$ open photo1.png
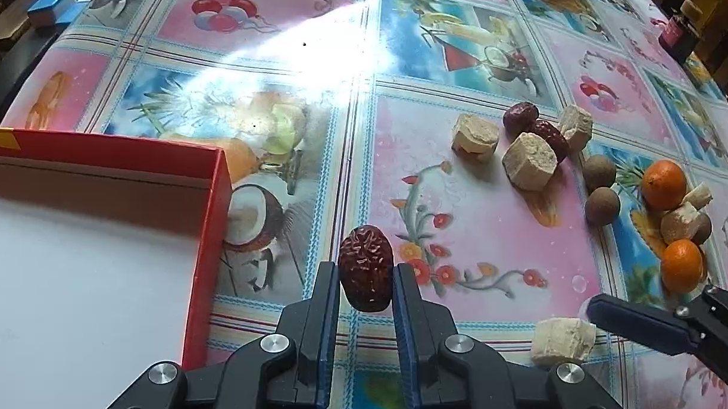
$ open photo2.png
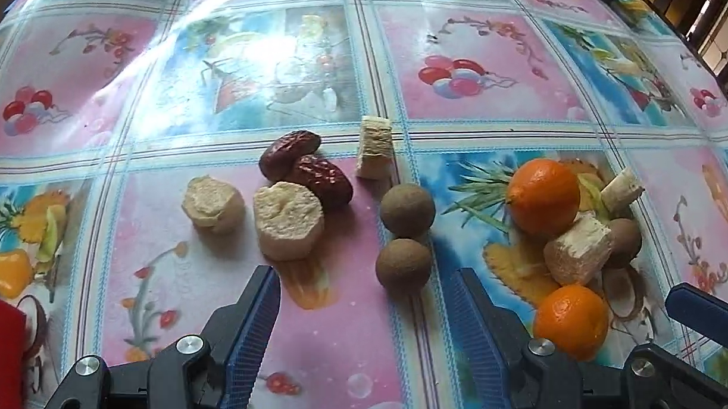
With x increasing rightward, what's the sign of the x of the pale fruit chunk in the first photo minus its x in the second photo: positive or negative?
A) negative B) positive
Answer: B) positive
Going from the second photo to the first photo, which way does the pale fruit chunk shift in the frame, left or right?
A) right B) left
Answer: A) right
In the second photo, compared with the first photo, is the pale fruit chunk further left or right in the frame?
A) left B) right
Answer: A) left
